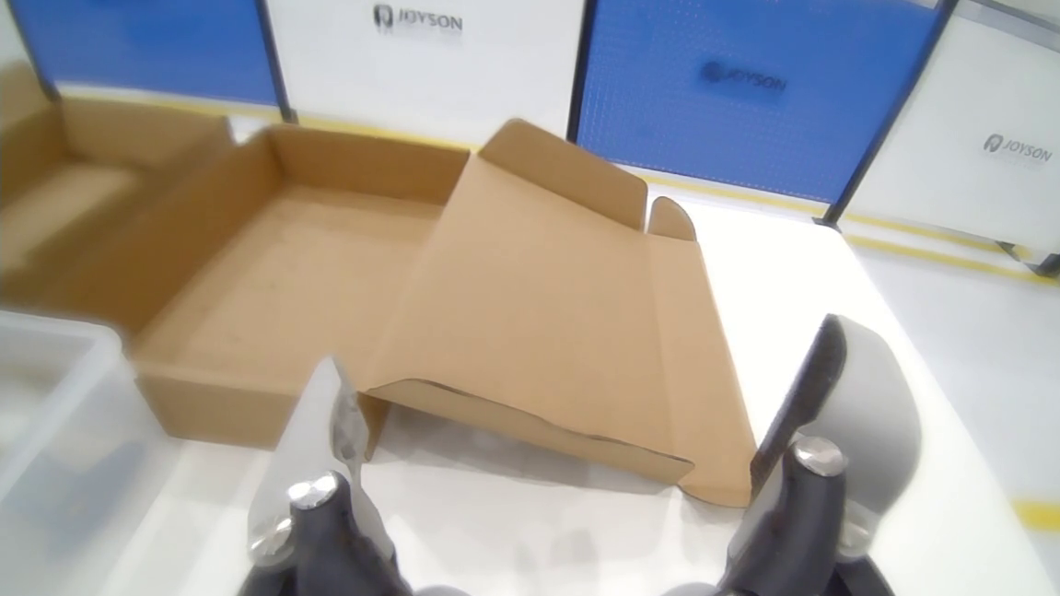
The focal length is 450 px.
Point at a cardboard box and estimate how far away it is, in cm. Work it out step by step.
Position in the image: (509, 289)
Edges: (100, 247), (719, 324)
Size in the image = √((719 − 100)² + (324 − 247)²) = 624 px
Actual size ≈ 48.4 cm
Distance = focal length × actual size / size in the image = 450 × 48.4 / 624 = 34.9 cm
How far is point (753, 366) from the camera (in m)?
0.388
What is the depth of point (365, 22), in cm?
195.9
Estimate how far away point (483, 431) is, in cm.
30.6
